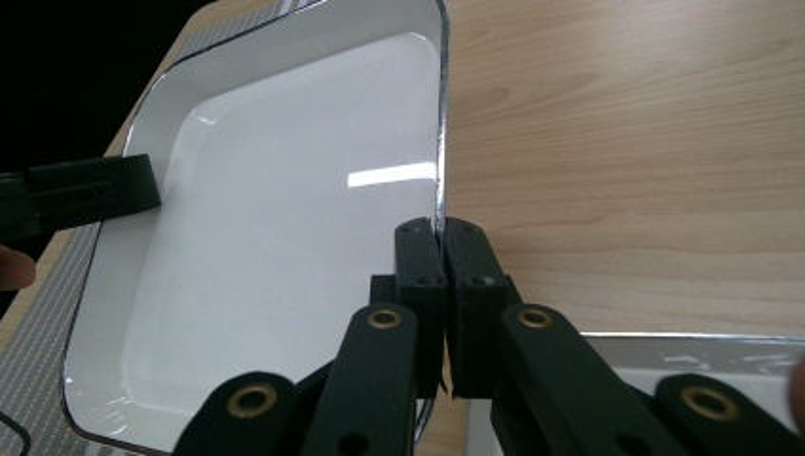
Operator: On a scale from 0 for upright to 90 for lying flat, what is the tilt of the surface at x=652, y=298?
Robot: about 90 deg
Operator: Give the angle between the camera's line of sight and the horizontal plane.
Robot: about 53 deg
